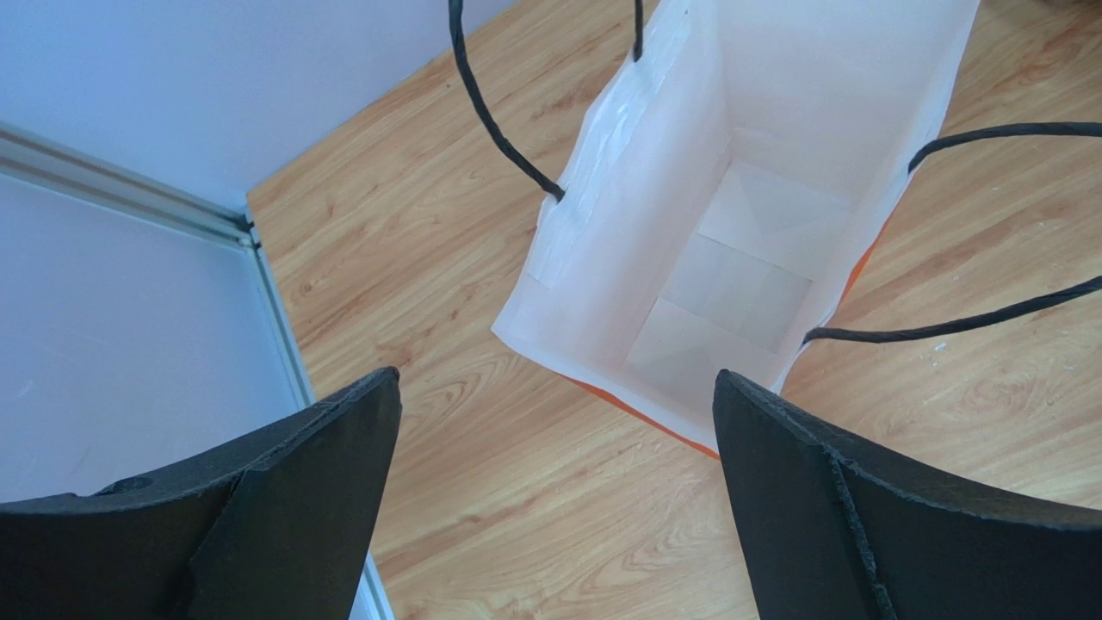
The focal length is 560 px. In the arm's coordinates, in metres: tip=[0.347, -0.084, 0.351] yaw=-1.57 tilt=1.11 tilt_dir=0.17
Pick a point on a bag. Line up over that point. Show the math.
Bag: at (759, 123)
Where the gripper would land: (687, 418)
Offset right in the image ≈ 0.069 m
Offset up in the image ≈ 0.213 m
Image right, in the arm's axes = (cos(yaw), sin(yaw)) = (cos(-1.57), sin(-1.57)) = (0.001, -1.000)
Image up, in the arm's axes = (-sin(yaw), cos(yaw)) = (1.000, 0.001)
Move = offset right × image right + offset up × image up = 0.069 × (0.001, -1.000) + 0.213 × (1.000, 0.001) = (0.213, -0.069) m
Goal = tip + move = (0.347, -0.084) + (0.213, -0.069) = (0.560, -0.153) m
Distance to move = √(0.213² + (-0.069)²) = 0.224 m
Lined up before moving (within 0.02 m)? 0.224 ≥ 0.02, so no
